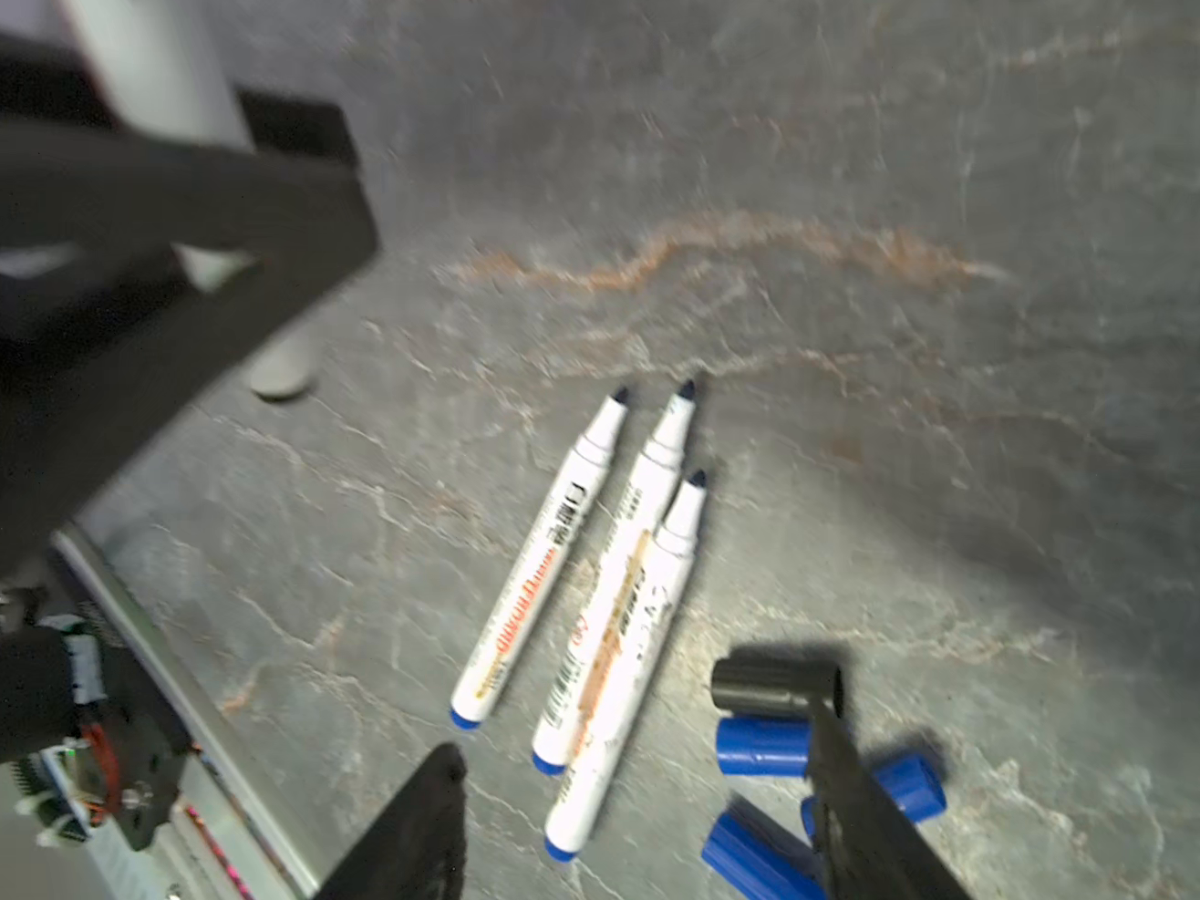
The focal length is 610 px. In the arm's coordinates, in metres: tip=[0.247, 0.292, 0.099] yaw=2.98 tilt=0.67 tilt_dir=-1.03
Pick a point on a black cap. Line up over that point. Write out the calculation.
Black cap: pixel (777, 687)
Spot straight below the gripper: (778, 624)
Error right in the picture ~ 0.002 m
Error up in the picture ~ -0.013 m
Picture right, in the arm's axes = (cos(yaw), sin(yaw)) = (cos(2.98), sin(2.98)) = (-0.987, 0.161)
Picture up, in the arm's axes = (-sin(yaw), cos(yaw)) = (-0.161, -0.987)
Move = error right * picture right + error up * picture up = 0.002 * (-0.987, 0.161) + (-0.013) * (-0.161, -0.987) = (0.000, 0.013) m
New position = tip + move = (0.247, 0.292) + (0.000, 0.013) = (0.247, 0.305) m
Length of the move = sqrt(0.000**2 + 0.013**2) = 0.013 m
Lined up already (within 0.02 m)? 0.013 < 0.02, so yes
